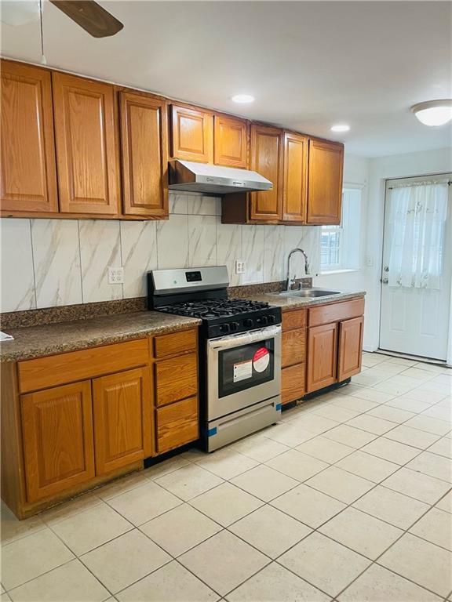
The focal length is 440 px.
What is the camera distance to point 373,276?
17.7 feet

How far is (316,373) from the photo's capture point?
3822 millimetres

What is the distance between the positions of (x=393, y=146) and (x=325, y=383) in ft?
8.34

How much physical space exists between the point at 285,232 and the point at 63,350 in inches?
106

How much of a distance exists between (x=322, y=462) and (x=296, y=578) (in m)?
1.02

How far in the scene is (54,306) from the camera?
2.72 metres

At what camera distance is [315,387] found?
384 centimetres

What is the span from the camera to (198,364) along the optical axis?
283cm

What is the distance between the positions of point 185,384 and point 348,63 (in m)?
2.04

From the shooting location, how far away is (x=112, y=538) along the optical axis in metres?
2.09

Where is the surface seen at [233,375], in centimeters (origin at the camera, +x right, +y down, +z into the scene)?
(5, 50, 298)

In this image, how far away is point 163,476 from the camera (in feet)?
8.63

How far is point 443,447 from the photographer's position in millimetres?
2998

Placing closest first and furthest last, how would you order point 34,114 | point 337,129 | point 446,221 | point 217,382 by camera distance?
point 34,114 < point 217,382 < point 337,129 < point 446,221

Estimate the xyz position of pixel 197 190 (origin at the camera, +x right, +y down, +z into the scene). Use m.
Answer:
(-0.22, -0.83, 3.35)

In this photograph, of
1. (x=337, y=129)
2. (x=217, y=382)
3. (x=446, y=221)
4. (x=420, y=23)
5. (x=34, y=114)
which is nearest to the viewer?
(x=420, y=23)

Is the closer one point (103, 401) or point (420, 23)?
point (420, 23)

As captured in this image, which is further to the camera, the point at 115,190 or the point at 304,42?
the point at 115,190

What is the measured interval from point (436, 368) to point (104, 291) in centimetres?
371

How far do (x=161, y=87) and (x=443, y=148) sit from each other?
11.0 ft

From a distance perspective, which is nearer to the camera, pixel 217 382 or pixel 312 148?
pixel 217 382

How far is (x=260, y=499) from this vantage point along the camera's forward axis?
2398 millimetres

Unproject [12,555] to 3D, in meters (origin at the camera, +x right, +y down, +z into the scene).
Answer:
(-0.95, 1.13, 1.97)
